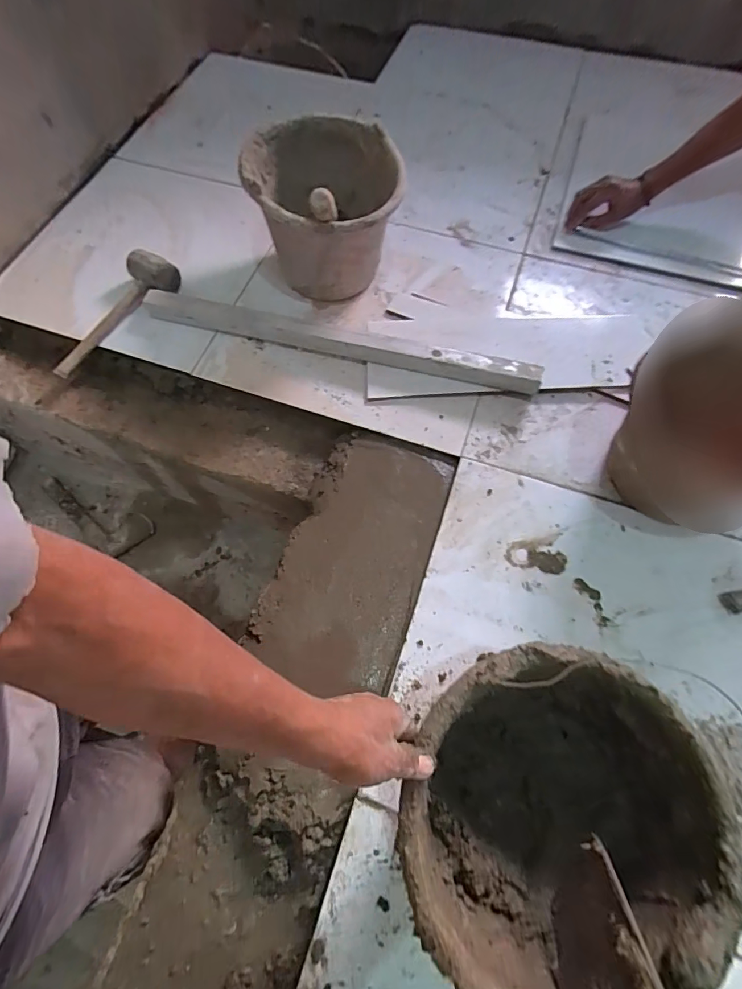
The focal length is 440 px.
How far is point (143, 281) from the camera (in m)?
0.79
